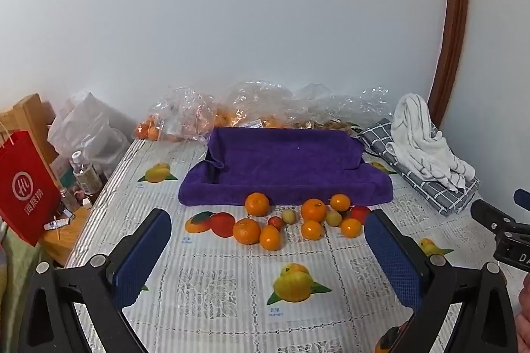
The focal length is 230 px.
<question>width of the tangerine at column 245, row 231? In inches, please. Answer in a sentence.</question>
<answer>Measured across, the tangerine at column 245, row 231 comes to 1.6 inches.</answer>
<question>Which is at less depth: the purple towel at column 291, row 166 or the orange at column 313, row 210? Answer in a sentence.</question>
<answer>The purple towel at column 291, row 166 and the orange at column 313, row 210 differ in depth, and the closer of them is the orange.</answer>
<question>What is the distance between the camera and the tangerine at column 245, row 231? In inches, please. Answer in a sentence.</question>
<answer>Relative to the camera, the tangerine at column 245, row 231 sits at a depth of 12.6 inches.</answer>
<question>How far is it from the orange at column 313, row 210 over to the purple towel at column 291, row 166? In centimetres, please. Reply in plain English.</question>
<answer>Straight-line distance, the orange at column 313, row 210 to the purple towel at column 291, row 166: 15.0 centimetres.</answer>
